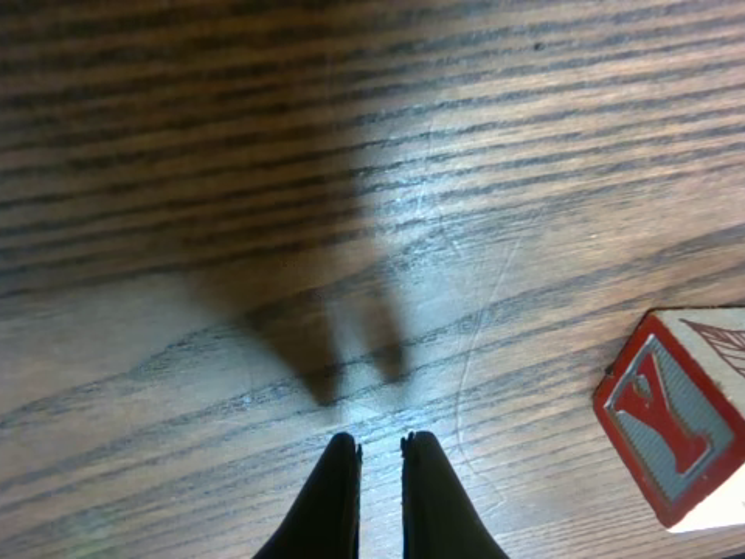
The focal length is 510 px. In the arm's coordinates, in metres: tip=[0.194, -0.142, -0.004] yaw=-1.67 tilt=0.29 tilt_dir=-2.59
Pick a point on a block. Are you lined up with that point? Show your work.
Block: at (734, 390)
Where the gripper would land: (363, 417)
Error right in the picture ≈ 0.059 m
Error up in the picture ≈ 0.021 m
Picture right, in the arm's axes = (cos(yaw), sin(yaw)) = (cos(-1.67), sin(-1.67)) = (-0.099, -0.995)
Picture up, in the arm's axes = (-sin(yaw), cos(yaw)) = (0.995, -0.099)
Move = error right * picture right + error up * picture up = 0.059 * (-0.099, -0.995) + 0.021 * (0.995, -0.099) = (0.015, -0.061) m
Goal = tip + move = (0.194, -0.142) + (0.015, -0.061) = (0.209, -0.203) m
Distance to move = sqrt(0.015^2 + (-0.061)^2) = 0.063 m
Lined up (within 0.02 m)? 0.063 >= 0.02, so no
